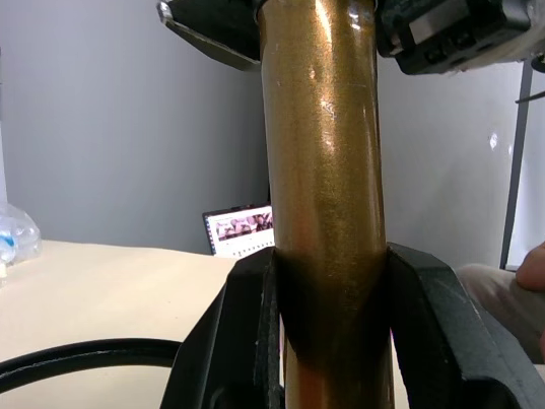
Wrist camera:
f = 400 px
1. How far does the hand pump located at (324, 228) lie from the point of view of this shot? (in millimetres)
around 83 mm
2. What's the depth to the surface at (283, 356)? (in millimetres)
around 94 mm
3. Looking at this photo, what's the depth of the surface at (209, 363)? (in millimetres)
around 62 mm
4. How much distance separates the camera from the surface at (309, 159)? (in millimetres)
around 85 mm
